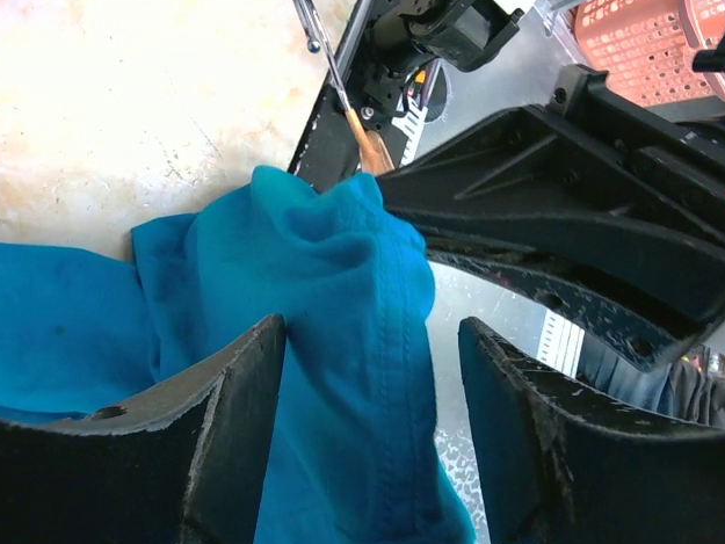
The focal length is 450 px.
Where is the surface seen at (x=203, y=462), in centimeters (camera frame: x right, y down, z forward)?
(-2.8, 3.3, 8.0)

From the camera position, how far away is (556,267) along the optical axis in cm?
15.6

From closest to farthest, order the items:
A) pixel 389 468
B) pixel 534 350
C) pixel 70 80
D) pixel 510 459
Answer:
pixel 510 459 → pixel 389 468 → pixel 70 80 → pixel 534 350

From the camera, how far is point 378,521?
0.12 meters

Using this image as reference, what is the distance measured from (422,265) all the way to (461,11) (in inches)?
12.63

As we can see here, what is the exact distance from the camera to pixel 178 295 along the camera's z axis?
0.34 meters

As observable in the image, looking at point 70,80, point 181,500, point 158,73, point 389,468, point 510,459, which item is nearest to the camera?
point 181,500

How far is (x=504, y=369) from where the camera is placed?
0.10 m

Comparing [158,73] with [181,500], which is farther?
[158,73]

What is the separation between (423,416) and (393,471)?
0.65 inches

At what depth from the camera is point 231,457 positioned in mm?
95

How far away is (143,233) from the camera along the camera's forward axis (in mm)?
346

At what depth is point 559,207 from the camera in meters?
0.16

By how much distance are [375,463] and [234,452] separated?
4.2cm

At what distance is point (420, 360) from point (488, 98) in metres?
0.57

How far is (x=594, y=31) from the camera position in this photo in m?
0.72

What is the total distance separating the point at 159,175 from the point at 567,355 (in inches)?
26.12

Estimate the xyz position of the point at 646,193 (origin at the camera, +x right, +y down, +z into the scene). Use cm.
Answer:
(9.0, -2.5, 14.0)

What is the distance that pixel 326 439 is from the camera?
139 mm

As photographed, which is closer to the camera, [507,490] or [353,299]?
[507,490]

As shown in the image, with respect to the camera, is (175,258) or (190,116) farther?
(190,116)

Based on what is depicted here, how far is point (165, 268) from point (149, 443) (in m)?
0.30

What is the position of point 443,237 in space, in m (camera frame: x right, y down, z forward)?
(0.029, -0.012, 0.161)
